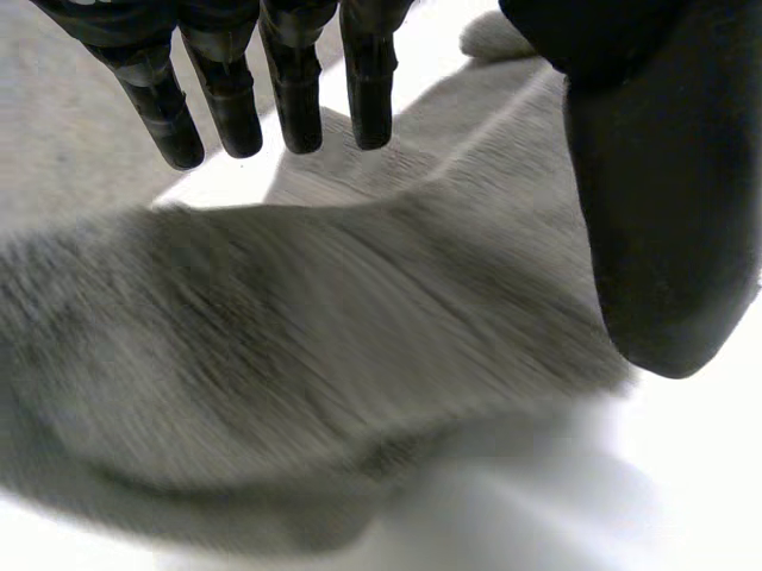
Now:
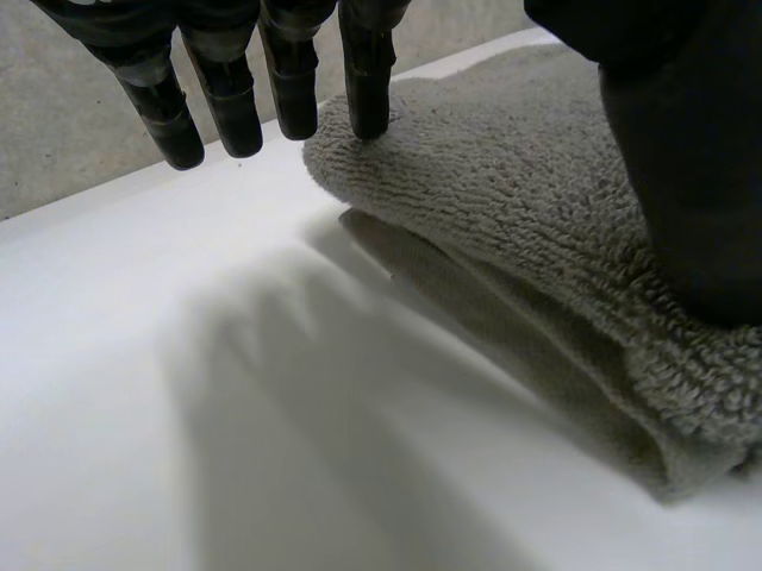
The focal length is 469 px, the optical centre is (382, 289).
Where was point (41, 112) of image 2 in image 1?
[114, 129]
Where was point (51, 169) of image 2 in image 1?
[133, 179]
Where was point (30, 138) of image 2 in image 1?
[111, 155]
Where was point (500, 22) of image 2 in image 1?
out of view
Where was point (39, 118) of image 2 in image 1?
[114, 134]
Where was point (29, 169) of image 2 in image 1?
[116, 183]
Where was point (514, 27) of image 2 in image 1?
out of view
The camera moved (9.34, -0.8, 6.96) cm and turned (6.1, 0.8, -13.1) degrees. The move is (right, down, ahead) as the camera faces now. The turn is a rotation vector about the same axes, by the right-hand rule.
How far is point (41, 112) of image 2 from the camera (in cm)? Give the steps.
Match in image 1: (114, 129)
Lens distortion: small
With the camera's turn undone = (114, 129) rotated by (-6.1, -0.8, 13.1) degrees = (152, 127)
Disparity in x = 152 − 41 = 111 px
Pixels from centre = 152 − 382 = -230 px
Depth = (focal length × move right − pixels from centre × move ahead) / disparity = (469 × 9.34 − (-230) × 6.96) / 111 = (4380.46 − (-1600.8)) / 111 = 5981.26 / 111 = 53.9 cm
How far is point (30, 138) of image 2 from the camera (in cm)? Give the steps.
Match in image 1: (111, 155)
Lens distortion: small
With the camera's turn undone = (111, 155) rotated by (-6.1, -0.8, 13.1) degrees = (142, 150)
Disparity in x = 142 − 30 = 112 px
Pixels from centre = 142 − 382 = -240 px
Depth = (focal length × move right − pixels from centre × move ahead) / disparity = (469 × 9.34 − (-240) × 6.96) / 112 = (4380.46 − (-1670.4)) / 112 = 6050.86 / 112 = 54.0 cm
